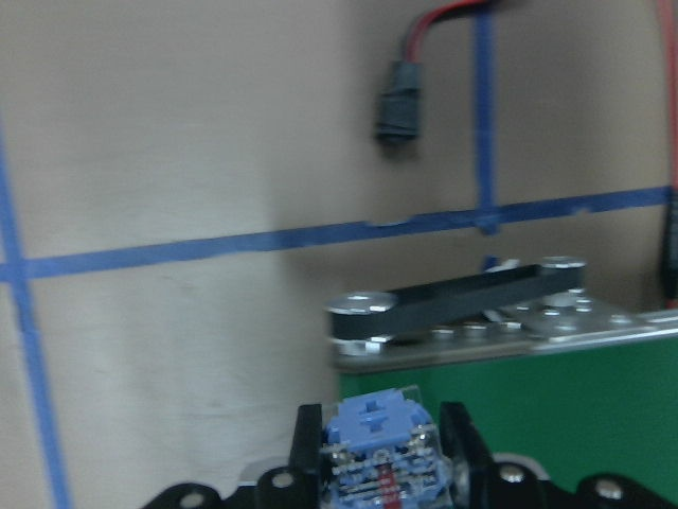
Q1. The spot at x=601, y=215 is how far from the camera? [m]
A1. 0.269 m

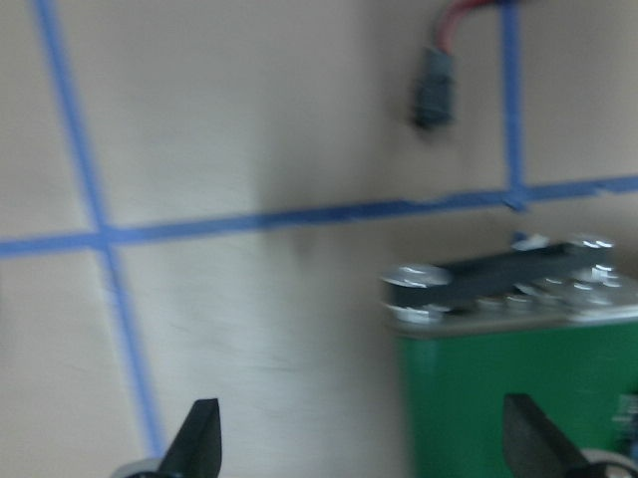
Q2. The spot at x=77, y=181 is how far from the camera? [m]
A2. 0.256 m

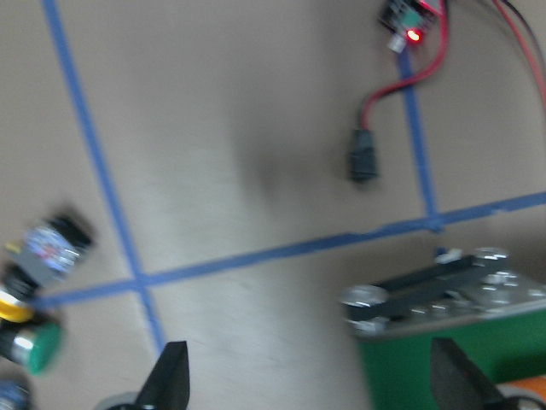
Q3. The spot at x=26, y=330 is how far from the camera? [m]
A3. 0.311 m

